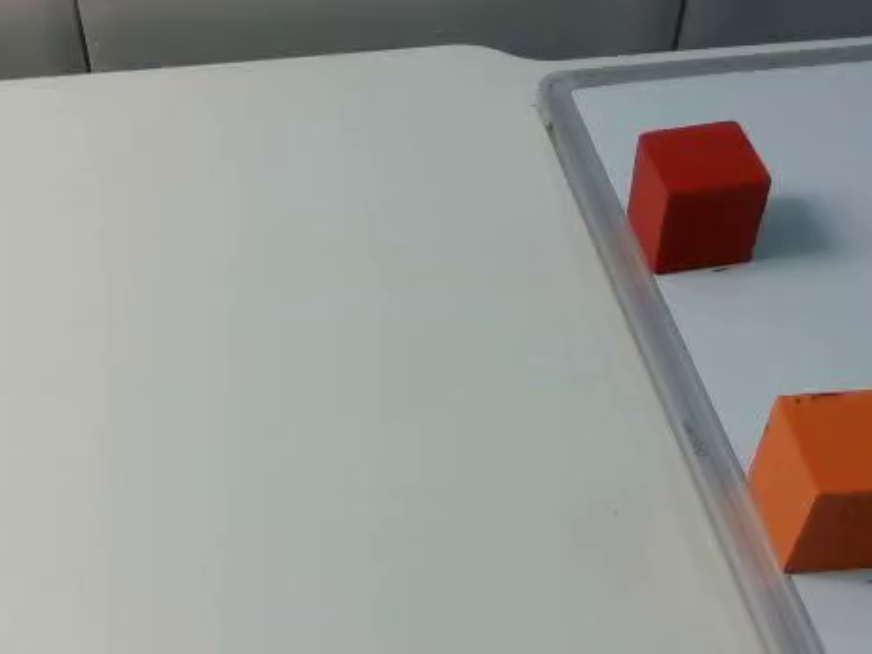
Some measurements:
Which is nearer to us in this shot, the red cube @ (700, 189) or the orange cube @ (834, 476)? orange cube
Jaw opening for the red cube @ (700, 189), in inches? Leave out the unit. 2.7
